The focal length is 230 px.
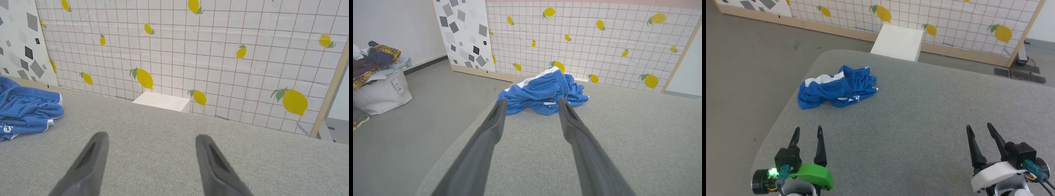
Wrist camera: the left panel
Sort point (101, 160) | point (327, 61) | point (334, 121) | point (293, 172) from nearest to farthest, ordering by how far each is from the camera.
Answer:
1. point (101, 160)
2. point (293, 172)
3. point (327, 61)
4. point (334, 121)

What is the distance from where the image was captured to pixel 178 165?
301 mm

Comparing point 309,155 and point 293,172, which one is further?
point 309,155

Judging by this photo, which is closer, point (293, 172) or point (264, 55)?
point (293, 172)

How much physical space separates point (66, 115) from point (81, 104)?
5.2 cm

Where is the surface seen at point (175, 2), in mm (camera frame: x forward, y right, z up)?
(846, 1, 337)

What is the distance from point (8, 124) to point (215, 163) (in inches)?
14.83

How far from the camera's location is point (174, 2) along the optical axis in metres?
0.85

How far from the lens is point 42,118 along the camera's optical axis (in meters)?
0.36

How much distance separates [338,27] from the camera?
716 mm

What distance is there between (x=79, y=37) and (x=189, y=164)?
3.173 feet

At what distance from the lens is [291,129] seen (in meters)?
0.87

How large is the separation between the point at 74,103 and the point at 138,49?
1.804 feet

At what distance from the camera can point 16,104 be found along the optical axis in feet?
1.11

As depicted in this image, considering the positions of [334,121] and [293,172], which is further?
[334,121]

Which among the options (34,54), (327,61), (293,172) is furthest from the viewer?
(34,54)

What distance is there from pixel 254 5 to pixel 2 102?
73.9 centimetres

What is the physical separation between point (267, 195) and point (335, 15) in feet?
2.15

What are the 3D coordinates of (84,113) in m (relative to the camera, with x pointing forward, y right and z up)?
(0.429, -0.176, -0.030)

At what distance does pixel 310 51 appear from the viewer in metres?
0.76

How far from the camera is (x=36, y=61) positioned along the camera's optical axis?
1238 mm

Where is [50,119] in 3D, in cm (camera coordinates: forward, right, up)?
(36.5, -21.3, -3.7)

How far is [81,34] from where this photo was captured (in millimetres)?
1046
